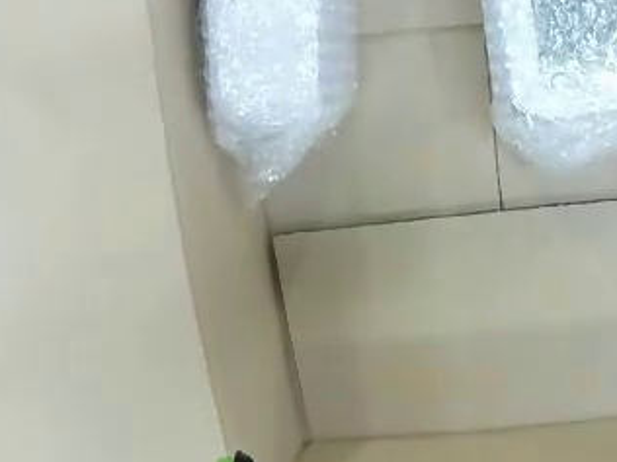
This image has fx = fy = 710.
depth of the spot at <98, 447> Approx. 300 mm.
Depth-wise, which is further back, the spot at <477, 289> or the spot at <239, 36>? The spot at <477, 289>.
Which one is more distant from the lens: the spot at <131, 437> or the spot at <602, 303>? The spot at <602, 303>.
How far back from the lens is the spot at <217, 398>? Approx. 294 mm.
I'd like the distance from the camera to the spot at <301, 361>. Approx. 393 mm.
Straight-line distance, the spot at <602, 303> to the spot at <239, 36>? Approx. 231 mm.
